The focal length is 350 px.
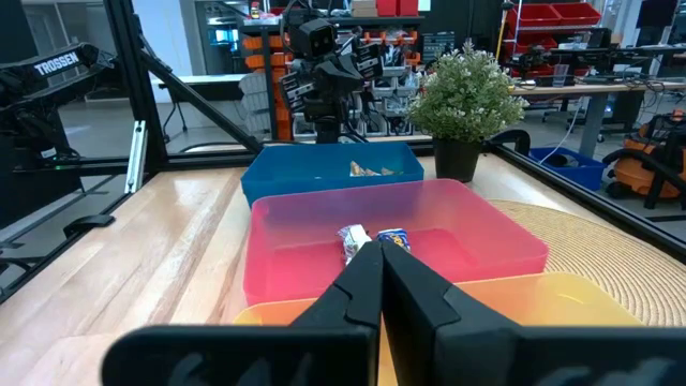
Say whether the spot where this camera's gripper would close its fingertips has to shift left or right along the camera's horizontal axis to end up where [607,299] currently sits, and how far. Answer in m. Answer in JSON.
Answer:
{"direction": "right", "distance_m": 0.157}

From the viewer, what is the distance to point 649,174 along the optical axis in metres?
2.19

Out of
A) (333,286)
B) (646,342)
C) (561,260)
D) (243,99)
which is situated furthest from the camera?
(243,99)

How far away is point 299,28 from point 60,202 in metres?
3.10

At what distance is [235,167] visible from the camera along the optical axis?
72.5 cm

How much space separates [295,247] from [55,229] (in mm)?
2621

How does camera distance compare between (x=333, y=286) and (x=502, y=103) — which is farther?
(x=502, y=103)

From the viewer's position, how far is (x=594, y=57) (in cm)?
291.5

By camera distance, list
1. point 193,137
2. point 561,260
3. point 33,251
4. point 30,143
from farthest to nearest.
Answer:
1. point 193,137
2. point 33,251
3. point 30,143
4. point 561,260

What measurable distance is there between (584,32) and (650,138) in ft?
5.53

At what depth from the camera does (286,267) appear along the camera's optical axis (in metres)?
0.39

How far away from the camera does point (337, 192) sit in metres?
0.42

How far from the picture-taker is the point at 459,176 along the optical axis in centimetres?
60.1

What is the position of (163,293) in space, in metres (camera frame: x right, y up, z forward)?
(-0.189, -0.102, 0.357)

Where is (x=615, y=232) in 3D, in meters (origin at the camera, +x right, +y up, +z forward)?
(0.344, -0.047, 0.436)

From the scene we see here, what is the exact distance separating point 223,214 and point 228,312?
8.67 inches

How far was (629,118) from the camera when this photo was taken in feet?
10.10

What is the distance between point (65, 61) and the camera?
2.323ft

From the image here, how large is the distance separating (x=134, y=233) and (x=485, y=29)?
13.540 feet

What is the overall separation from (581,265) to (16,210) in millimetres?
3231

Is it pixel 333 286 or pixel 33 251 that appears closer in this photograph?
pixel 333 286

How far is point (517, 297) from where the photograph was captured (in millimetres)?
257

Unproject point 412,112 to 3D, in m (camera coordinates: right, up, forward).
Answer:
(0.108, 0.134, 0.559)

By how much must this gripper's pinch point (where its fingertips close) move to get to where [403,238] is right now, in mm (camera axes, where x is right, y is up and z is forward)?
(56, -32, 289)

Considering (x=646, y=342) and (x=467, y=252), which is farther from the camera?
(x=467, y=252)

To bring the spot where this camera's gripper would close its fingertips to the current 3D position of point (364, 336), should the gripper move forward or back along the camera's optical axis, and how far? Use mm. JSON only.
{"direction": "back", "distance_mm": 74}

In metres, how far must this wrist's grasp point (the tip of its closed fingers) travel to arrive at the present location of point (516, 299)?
0.20
